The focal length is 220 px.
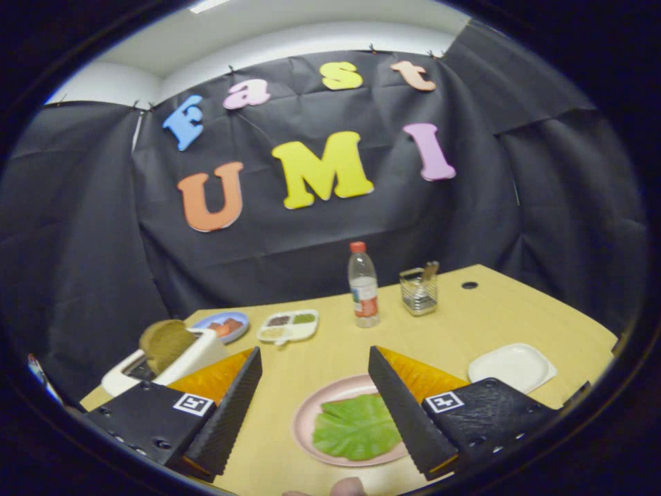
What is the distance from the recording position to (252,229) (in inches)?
33.89

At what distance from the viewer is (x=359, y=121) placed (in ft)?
2.66

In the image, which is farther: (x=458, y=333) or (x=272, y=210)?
(x=272, y=210)

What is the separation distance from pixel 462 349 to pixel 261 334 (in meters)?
0.48

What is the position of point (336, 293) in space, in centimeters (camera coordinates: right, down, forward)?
(2.5, 21.3, 90.0)

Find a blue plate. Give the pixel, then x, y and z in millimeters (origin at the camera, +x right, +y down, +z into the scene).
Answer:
(224,325), at (-320, 270, 582)

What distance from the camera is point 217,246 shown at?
857mm

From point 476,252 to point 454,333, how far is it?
0.68 meters

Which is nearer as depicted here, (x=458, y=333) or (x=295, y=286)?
(x=458, y=333)

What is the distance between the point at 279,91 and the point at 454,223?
1078 mm

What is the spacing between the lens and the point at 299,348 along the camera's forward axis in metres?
0.46

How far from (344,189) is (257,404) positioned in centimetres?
84.3

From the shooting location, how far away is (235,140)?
0.82 meters

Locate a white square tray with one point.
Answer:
(511, 366)

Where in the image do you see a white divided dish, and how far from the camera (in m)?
(287, 325), 0.566 m

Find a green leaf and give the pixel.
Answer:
[354,428]

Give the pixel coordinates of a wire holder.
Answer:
[418, 291]

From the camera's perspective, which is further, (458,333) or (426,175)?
(426,175)

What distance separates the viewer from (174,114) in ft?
2.43

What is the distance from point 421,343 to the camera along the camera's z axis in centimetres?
38.8

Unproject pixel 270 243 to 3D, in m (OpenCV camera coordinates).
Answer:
(-0.241, -0.021, 0.868)

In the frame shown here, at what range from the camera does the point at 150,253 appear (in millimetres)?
794

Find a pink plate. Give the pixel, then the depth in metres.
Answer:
(309, 407), 0.243 metres
